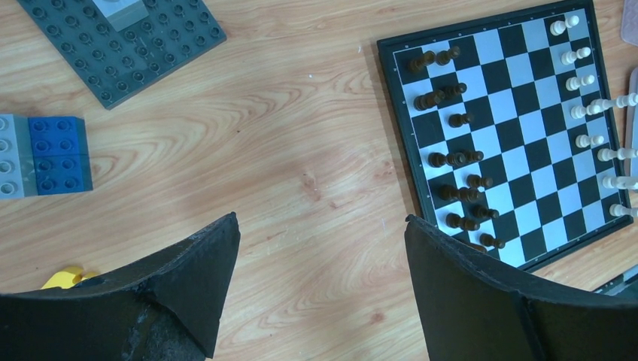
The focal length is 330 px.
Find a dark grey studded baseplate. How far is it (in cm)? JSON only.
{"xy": [120, 60], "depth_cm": 28.3}
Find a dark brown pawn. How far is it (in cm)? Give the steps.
Location: (423, 60)
Endpoints: (410, 69), (434, 54)
Apparent size = sqrt((434 - 410)**2 + (69 - 54)**2) = 28 px
Actual size ~ 2.9 cm
Depth = focal length * actual size / apparent size = 330 * 2.9 / 28 = 34.2 cm
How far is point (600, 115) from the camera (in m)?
0.43
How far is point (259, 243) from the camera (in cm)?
33.4
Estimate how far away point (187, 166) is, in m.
0.31
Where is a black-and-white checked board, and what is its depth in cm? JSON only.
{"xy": [550, 198], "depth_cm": 41.1}
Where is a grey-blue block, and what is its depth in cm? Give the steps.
Location: (16, 156)
Endpoints: (18, 116), (18, 198)
Apparent size = 198 - 116 = 82 px
Actual size ~ 6.3 cm
Depth = focal length * actual size / apparent size = 330 * 6.3 / 82 = 25.4 cm
